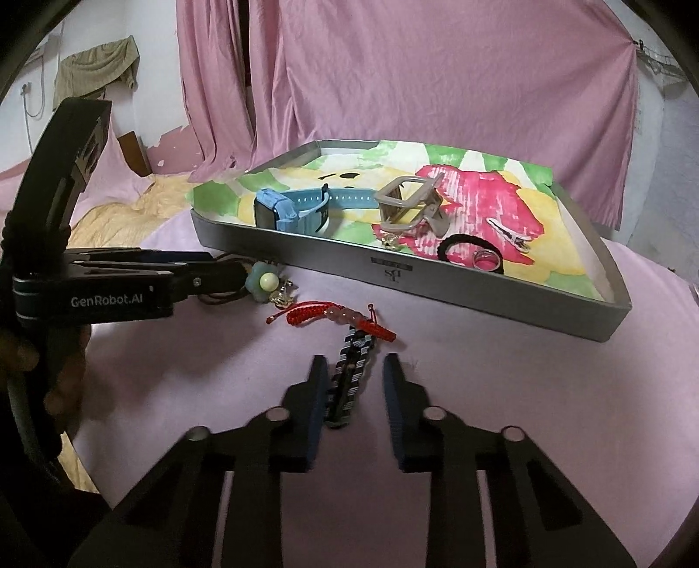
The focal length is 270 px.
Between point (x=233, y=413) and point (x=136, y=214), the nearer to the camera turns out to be point (x=233, y=413).
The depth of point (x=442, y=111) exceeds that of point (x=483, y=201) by 48 cm.
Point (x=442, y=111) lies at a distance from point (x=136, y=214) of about 158 cm.
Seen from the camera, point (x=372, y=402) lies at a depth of 12 cm.
